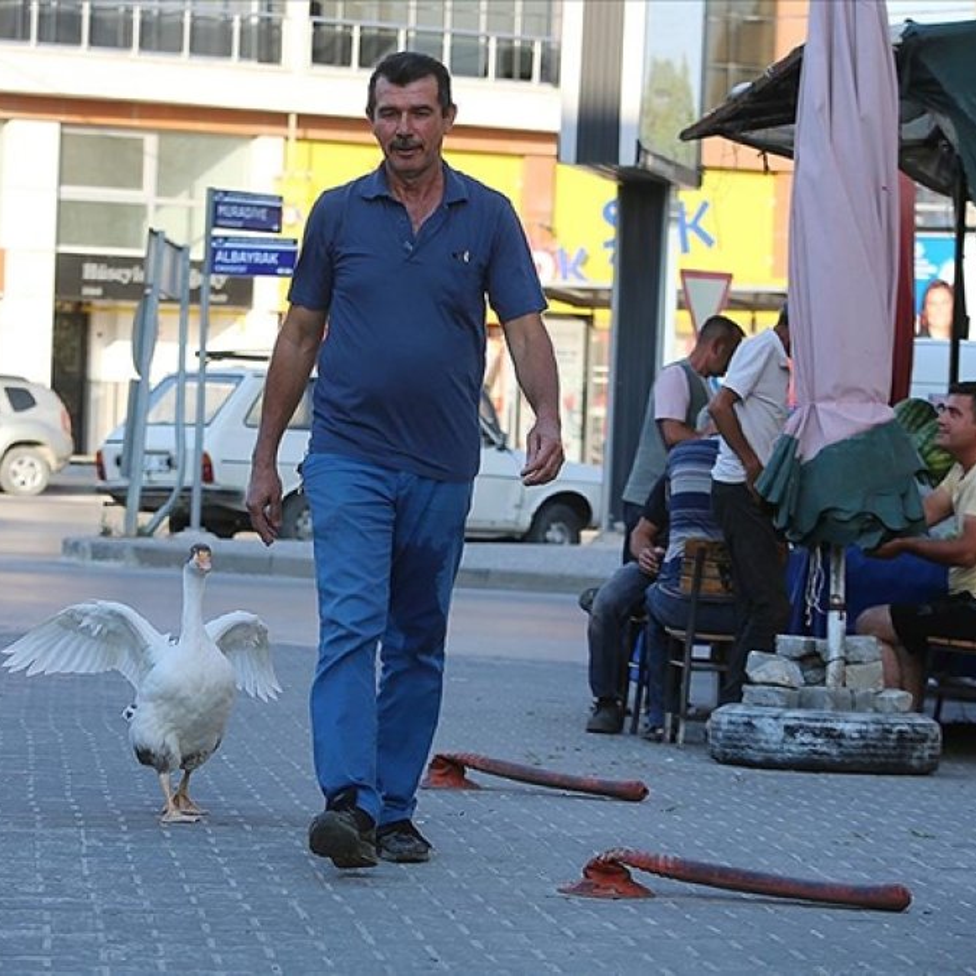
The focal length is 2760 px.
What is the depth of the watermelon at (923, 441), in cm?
1282.8
